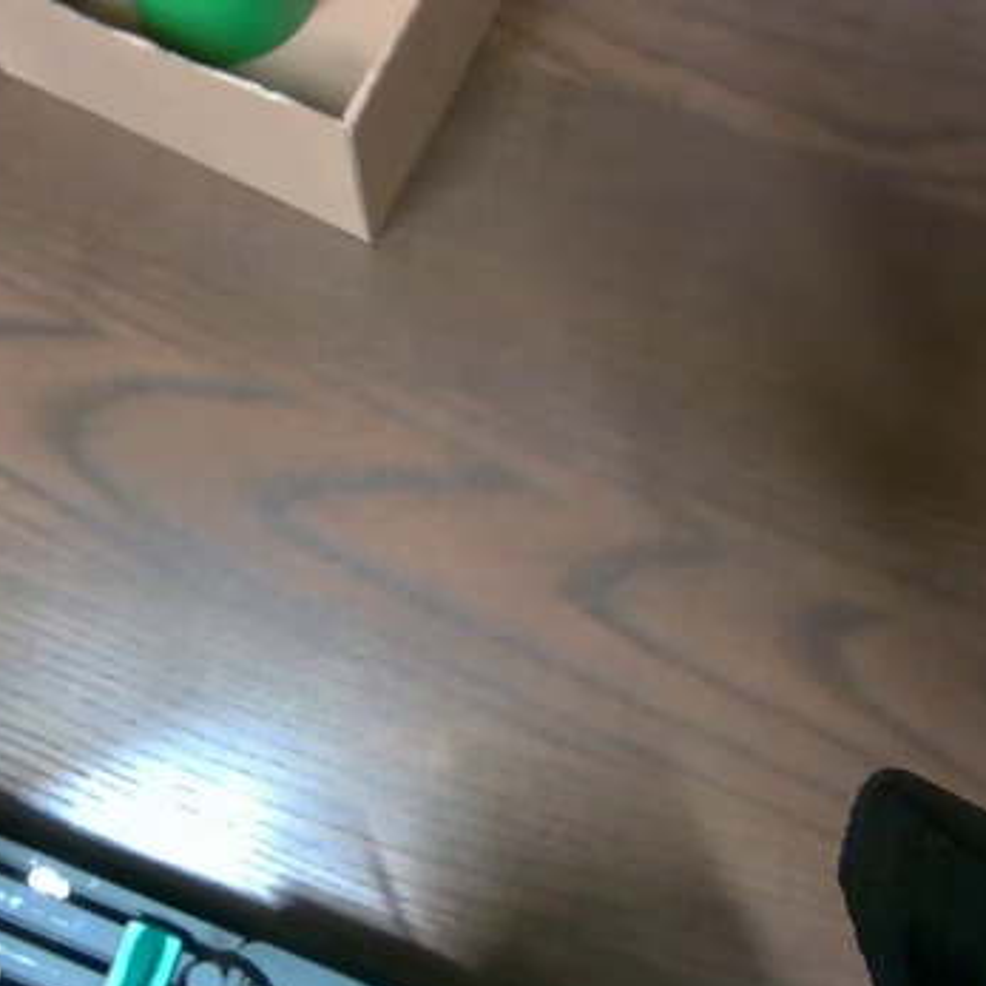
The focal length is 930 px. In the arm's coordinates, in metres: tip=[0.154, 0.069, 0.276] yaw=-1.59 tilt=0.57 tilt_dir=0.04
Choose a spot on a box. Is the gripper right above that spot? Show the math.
Box: pixel (311, 123)
Spot straight below the gripper: (428, 692)
Error right in the picture ≈ -0.040 m
Error up in the picture ≈ 0.194 m
Picture right, in the arm's axes = (cos(yaw), sin(yaw)) = (cos(-1.59), sin(-1.59)) = (-0.019, -1.000)
Picture up, in the arm's axes = (-sin(yaw), cos(yaw)) = (1.000, -0.019)
Move = error right * picture right + error up * picture up = -0.040 * (-0.019, -1.000) + 0.194 * (1.000, -0.019) = (0.195, 0.036) m
Target = tip + move = (0.154, 0.069) + (0.195, 0.036) = (0.349, 0.105) m
Length of the move = sqrt(0.195^2 + 0.036^2) = 0.198 m
Lined up (within 0.02 m)? 0.198 >= 0.02, so no
